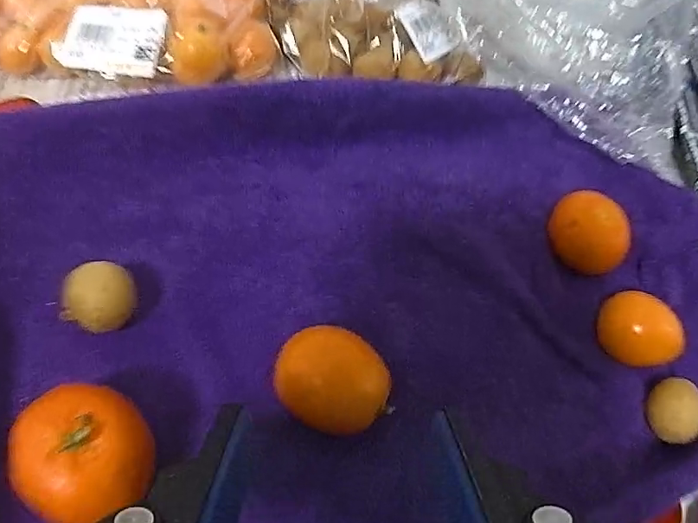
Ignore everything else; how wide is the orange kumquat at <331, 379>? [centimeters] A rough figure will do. 4 cm
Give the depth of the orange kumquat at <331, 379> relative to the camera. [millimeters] 157 mm
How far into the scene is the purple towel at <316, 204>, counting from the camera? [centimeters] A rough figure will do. 23 cm
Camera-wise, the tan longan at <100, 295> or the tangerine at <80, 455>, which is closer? The tangerine
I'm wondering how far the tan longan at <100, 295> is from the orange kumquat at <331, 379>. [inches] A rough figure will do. 3 in
